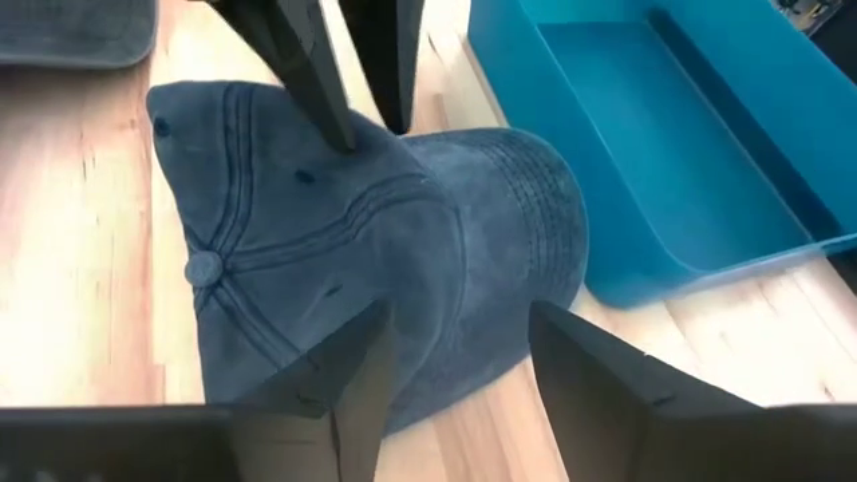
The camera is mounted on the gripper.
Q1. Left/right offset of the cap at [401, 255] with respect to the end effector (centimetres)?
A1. Left 2.1 cm.

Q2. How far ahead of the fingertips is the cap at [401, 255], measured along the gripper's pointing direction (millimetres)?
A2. 56 mm.

